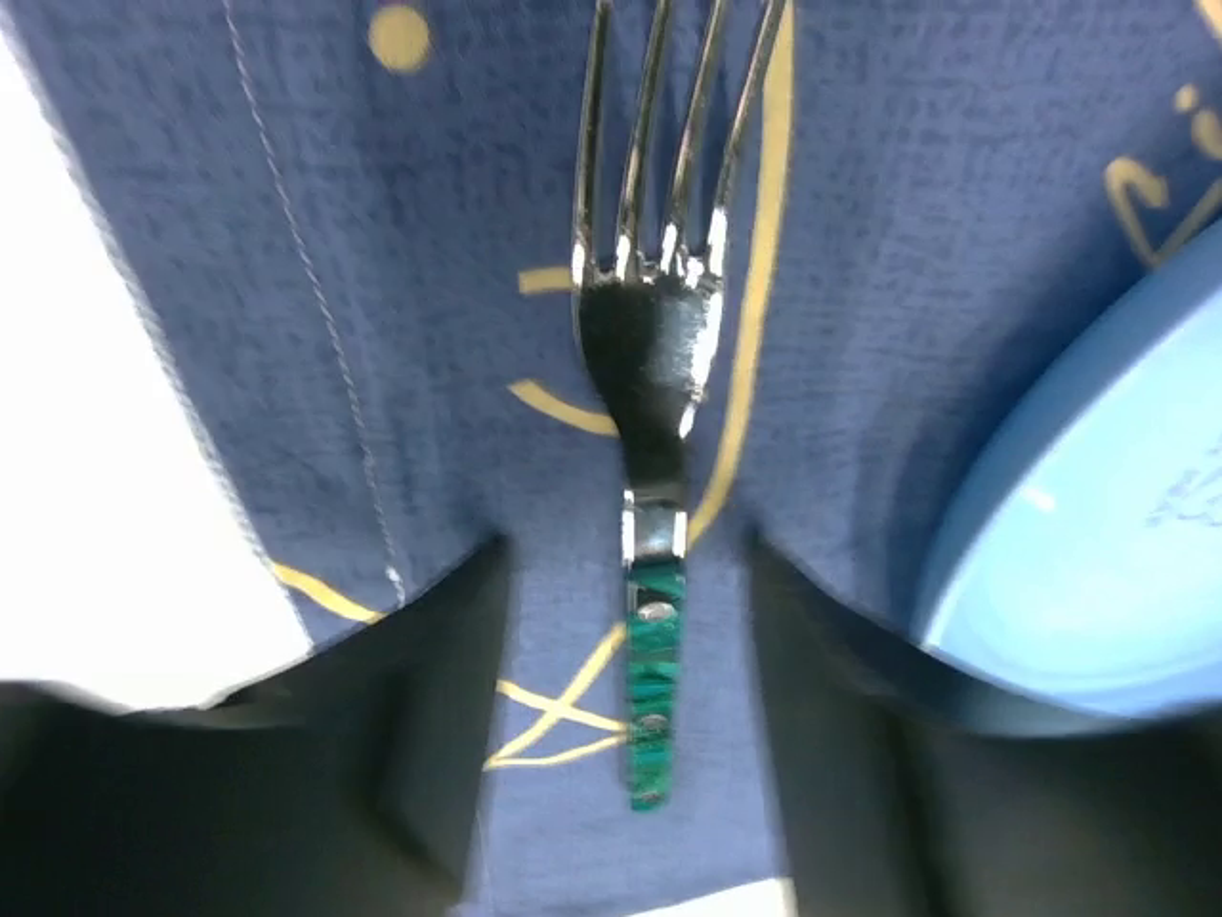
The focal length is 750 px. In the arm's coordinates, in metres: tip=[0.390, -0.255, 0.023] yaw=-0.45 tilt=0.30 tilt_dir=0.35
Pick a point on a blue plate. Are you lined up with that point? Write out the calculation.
Blue plate: at (1072, 587)
Where the gripper would land: (625, 555)
Gap right in the image ≈ 0.116 m
Gap up in the image ≈ -0.035 m
Image right, in the arm's axes = (cos(yaw), sin(yaw)) = (cos(-0.45), sin(-0.45)) = (0.900, -0.435)
Image up, in the arm's axes = (-sin(yaw), cos(yaw)) = (0.435, 0.900)
Move = gap right × image right + gap up × image up = 0.116 × (0.900, -0.435) + (-0.035) × (0.435, 0.900) = (0.089, -0.082) m
Target = tip + move = (0.390, -0.255) + (0.089, -0.082) = (0.479, -0.337) m
Distance to move = √(0.089² + (-0.082)²) = 0.121 m
Lined up (within 0.02 m)? 0.121 ≥ 0.02, so no
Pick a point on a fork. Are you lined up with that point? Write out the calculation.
Fork: at (646, 316)
Where the gripper would land: (625, 555)
Gap right in the image ≈ 0.003 m
Gap up in the image ≈ 0.055 m
Image right, in the arm's axes = (cos(yaw), sin(yaw)) = (cos(-0.45), sin(-0.45)) = (0.900, -0.435)
Image up, in the arm's axes = (-sin(yaw), cos(yaw)) = (0.435, 0.900)
Move = gap right × image right + gap up × image up = 0.003 × (0.900, -0.435) + 0.055 × (0.435, 0.900) = (0.027, 0.048) m
Target = tip + move = (0.390, -0.255) + (0.027, 0.048) = (0.417, -0.207) m
Distance to move = √(0.027² + 0.048²) = 0.055 m
Lined up (within 0.02 m)? 0.055 ≥ 0.02, so no
